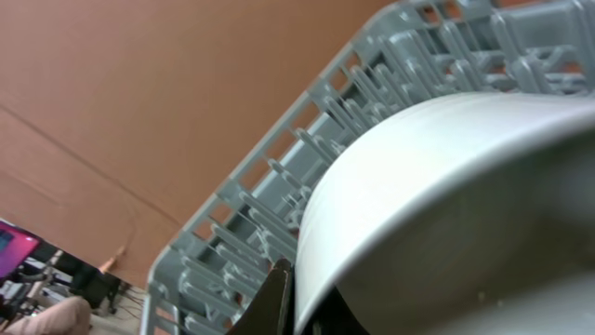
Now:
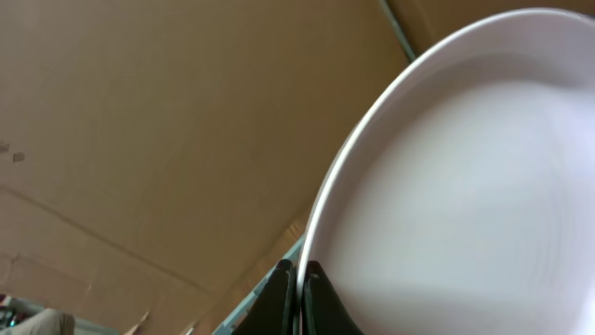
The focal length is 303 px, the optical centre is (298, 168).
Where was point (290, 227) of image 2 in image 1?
hidden
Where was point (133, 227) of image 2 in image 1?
[105, 144]
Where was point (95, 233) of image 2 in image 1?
[65, 146]
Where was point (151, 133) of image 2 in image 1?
[121, 42]
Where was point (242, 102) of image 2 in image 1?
[215, 17]
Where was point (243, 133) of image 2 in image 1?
[218, 51]
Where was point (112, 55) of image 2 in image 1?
out of view
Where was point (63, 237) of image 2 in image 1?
[33, 147]
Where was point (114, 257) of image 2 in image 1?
[86, 176]
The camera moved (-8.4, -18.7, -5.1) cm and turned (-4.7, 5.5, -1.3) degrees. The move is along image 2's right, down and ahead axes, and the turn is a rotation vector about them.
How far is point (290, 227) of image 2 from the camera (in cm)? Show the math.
Match in image 1: hidden, so can't triangulate
Depth ≈ 65.7 cm
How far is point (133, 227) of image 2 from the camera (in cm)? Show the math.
Match in image 1: (105, 144)
Lens distortion: small
Without the rotation = (105, 144) rotated by (4.7, -5.5, 1.3) degrees = (60, 111)
Disparity in y = 111 − 227 = -116 px
Pixels from centre = 111 − 168 = -57 px
Depth = (focal length × move down − pixels from centre × move ahead) / disparity = (303 × (-18.7) − (-57) × (-5.1)) / (-116) = (-5666.1 − 290.7) / (-116) = -5956.8 / (-116) = 51.4 cm
